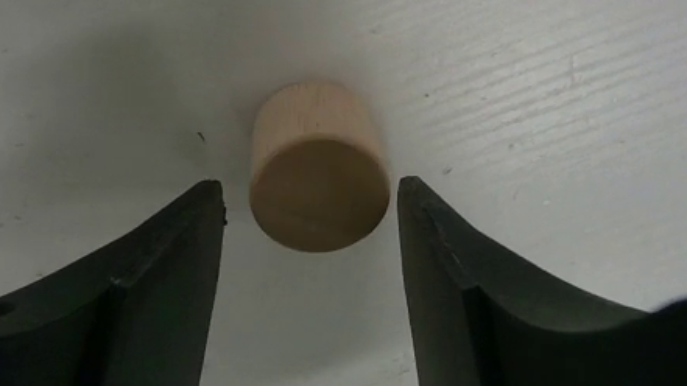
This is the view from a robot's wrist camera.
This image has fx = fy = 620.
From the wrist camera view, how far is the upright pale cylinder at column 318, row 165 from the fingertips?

1.1 inches

